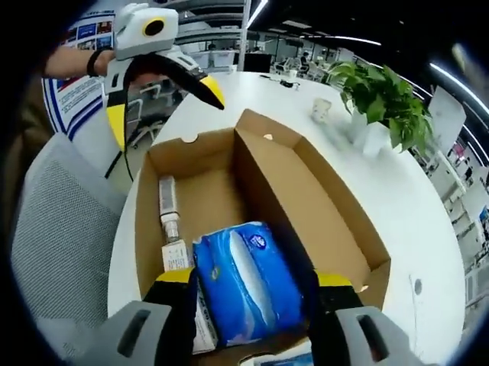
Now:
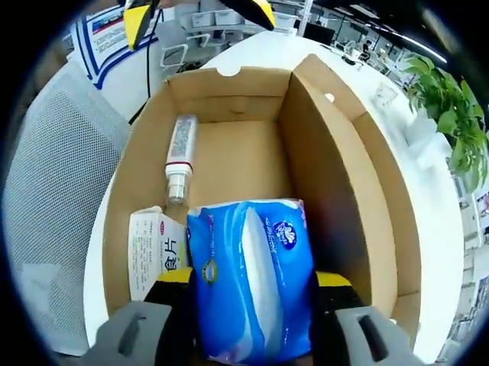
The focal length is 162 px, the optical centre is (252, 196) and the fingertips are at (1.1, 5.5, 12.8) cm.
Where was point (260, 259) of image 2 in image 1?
[245, 258]
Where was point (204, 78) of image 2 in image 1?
[173, 147]
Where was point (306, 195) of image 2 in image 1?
[265, 216]
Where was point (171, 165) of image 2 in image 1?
[164, 216]
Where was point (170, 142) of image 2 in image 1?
[159, 198]
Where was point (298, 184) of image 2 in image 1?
[258, 210]
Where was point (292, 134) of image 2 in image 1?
[244, 176]
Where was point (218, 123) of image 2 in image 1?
[189, 177]
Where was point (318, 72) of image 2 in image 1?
[255, 121]
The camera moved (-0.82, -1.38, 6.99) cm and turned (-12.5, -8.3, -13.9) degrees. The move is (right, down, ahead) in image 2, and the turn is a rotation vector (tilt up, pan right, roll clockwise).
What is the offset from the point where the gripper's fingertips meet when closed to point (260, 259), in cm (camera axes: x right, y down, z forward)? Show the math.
Same point in image 1: (245, 258)
Lens distortion: small
With the camera's turn undone = (245, 258) rotated by (12.5, 8.3, 13.9) degrees = (258, 220)
Disparity in y = 220 − 259 = -39 px
Pixels from centre = 220 − 196 = 24 px
Depth = (focal length × move down − pixels from centre × move ahead) / disparity = (162 × (-1.38) − 24 × 6.99) / (-39) = (-223.56 − 167.76) / (-39) = -391.32 / (-39) = 10.0 cm
Right of the camera ≈ 0.5 cm
Down from the camera ≈ 4.2 cm
Offset = (right, down, depth) − fingertips = (0.5, 4.2, 10.0) − (1.1, 5.5, 12.8) = (-0.6, -1.3, -2.8) cm
Between the fingers? maybe
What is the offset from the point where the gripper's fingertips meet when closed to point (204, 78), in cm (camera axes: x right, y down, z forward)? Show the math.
Same point in image 1: (173, 147)
Lens distortion: too large to triangulate
Depth ≈ 14.6 cm
Right of the camera ≈ -5.7 cm
Down from the camera ≈ -13.8 cm
Offset = (right, down, depth) − fingertips = (-5.7, -13.8, 14.6) − (1.1, 5.5, 12.8) = (-6.8, -19.3, 1.8) cm
Between the fingers? no
